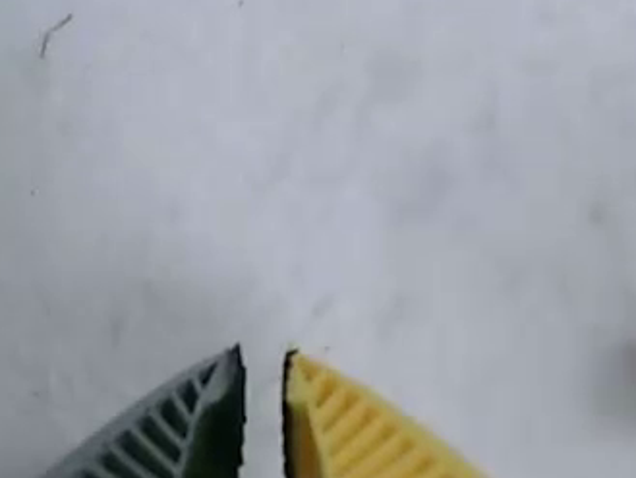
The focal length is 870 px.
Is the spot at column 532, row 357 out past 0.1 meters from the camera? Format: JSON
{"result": true}
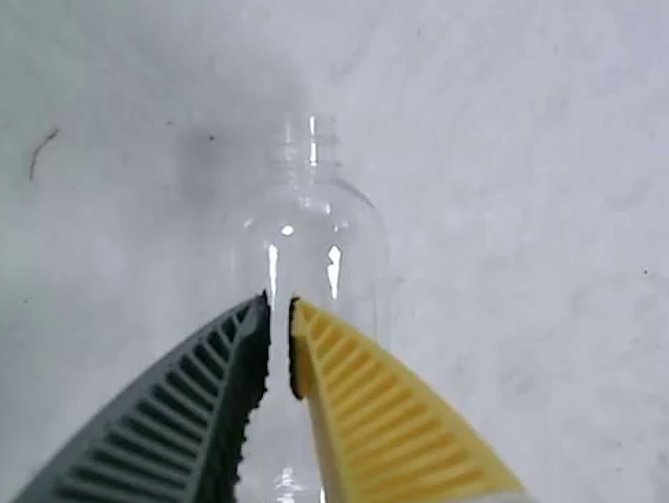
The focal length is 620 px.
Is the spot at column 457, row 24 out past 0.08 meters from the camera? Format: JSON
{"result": true}
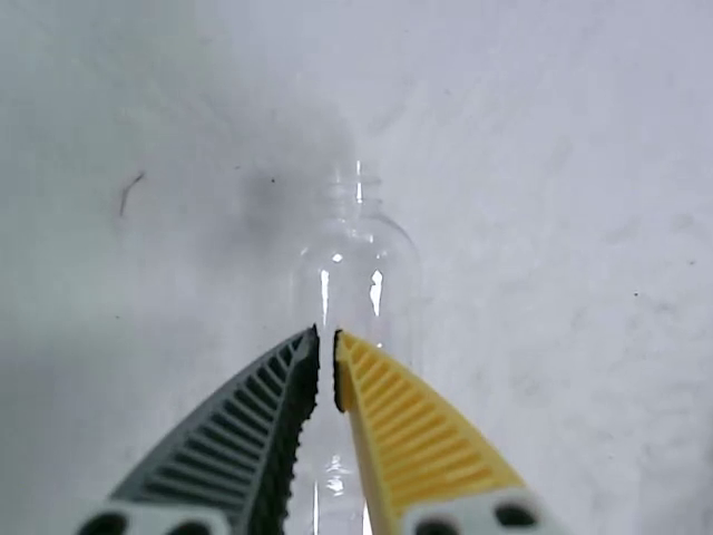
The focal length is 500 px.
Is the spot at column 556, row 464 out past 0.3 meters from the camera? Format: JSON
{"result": false}
